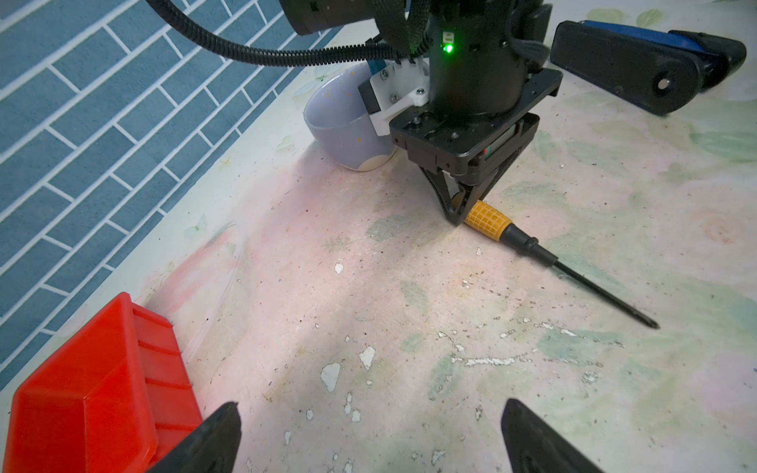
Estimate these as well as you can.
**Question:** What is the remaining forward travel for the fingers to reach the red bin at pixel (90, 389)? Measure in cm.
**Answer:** Something like 15.2cm.

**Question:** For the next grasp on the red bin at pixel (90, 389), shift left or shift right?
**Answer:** Should be left.

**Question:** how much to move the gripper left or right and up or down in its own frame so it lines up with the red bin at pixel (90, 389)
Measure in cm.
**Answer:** Move the gripper 32.6cm left and 18.3cm down.

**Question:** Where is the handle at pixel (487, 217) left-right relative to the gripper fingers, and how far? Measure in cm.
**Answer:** 10.1cm right.

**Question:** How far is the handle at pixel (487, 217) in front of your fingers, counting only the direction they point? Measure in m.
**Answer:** Around 0.148m to go.

